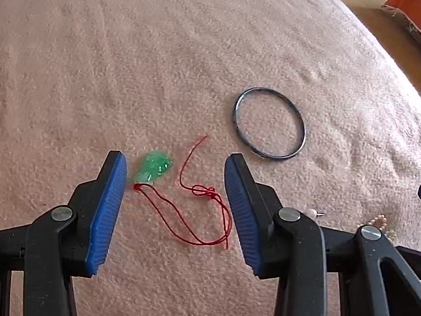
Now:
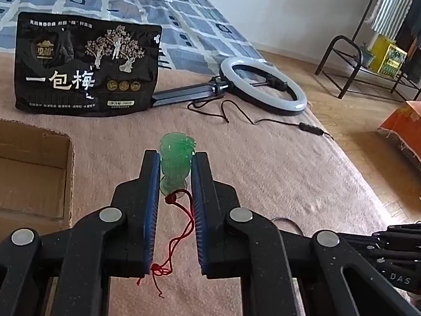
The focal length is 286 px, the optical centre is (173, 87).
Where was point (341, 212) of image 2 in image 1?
[358, 83]
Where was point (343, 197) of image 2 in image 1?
[357, 62]
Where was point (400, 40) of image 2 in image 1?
out of view
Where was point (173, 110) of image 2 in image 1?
out of view
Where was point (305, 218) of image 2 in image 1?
[303, 90]
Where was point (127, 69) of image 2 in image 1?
out of view
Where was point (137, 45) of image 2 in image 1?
out of view
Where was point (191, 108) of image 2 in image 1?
out of view
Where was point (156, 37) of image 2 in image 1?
out of view
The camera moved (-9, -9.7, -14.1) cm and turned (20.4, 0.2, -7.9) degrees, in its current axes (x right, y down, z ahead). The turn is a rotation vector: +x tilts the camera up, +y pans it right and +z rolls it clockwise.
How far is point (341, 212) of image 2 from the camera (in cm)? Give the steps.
Match in image 1: (358, 83)
Lens distortion: too large to triangulate
Depth by eye: about 41.2 cm
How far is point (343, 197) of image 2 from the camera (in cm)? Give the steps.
Match in image 1: (357, 62)
Lens distortion: too large to triangulate
Depth by eye: about 44.6 cm
